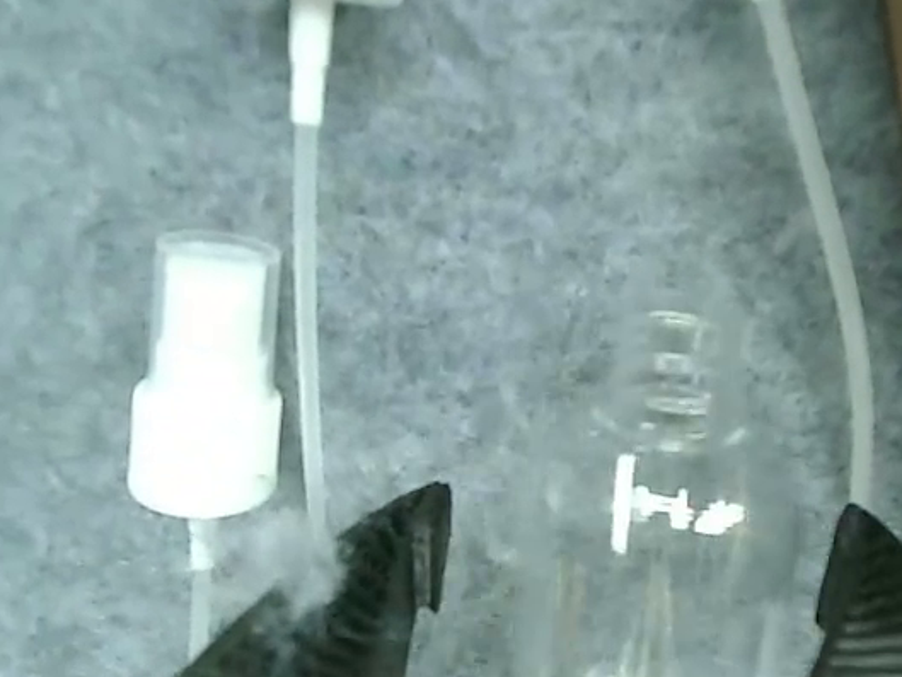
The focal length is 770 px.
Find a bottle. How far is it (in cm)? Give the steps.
Pixel: (659, 543)
Opposite edges: (523, 528), (795, 544)
Size in the image = √((795 - 523)² + (544 - 528)²) = 272 px
Physical size ≈ 5.0 cm
Distance from the camera = focal length · physical size / size in the image = 770 · 5.0 / 272 = 14.2 cm
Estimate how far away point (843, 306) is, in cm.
12.6
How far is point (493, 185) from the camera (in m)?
0.12
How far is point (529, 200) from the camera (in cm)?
12.2
